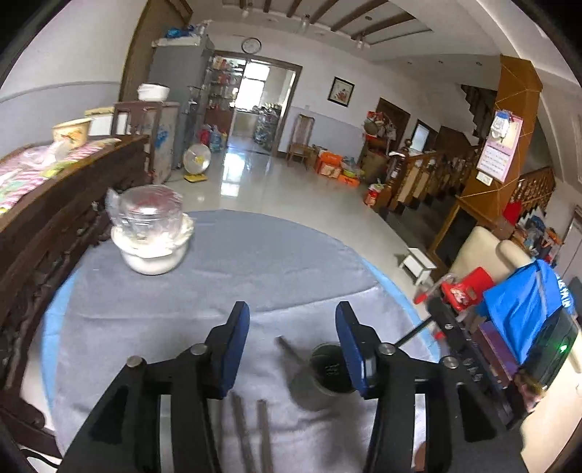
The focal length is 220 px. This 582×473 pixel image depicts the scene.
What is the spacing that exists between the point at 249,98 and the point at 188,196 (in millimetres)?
3269

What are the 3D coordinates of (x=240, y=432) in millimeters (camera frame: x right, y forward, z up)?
(-69, 228, -252)

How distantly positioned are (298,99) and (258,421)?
186.15 inches

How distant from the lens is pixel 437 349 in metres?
0.426

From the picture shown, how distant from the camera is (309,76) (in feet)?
11.217

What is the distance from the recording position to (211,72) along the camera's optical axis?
9.755 ft

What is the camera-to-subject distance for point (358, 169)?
4.319m

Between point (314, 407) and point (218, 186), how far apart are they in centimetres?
249.5

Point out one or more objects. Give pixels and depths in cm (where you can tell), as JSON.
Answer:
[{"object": "grey metal cup", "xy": [325, 378], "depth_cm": 25.1}, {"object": "plastic-wrapped glass", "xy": [150, 227]}, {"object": "round table", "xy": [254, 261], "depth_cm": 54.6}, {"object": "dark wooden sideboard", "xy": [54, 204]}]

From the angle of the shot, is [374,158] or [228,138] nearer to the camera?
[228,138]

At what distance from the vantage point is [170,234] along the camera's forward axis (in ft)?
1.247

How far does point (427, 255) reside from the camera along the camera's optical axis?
6.882 ft

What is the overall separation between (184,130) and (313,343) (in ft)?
9.363

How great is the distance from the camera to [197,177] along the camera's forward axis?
237.7 centimetres

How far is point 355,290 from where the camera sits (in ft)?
1.847

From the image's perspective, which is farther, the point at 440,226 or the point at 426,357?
the point at 440,226

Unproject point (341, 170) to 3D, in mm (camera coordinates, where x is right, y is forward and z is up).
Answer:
(973, 4043, 1534)

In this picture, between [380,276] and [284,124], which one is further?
[284,124]
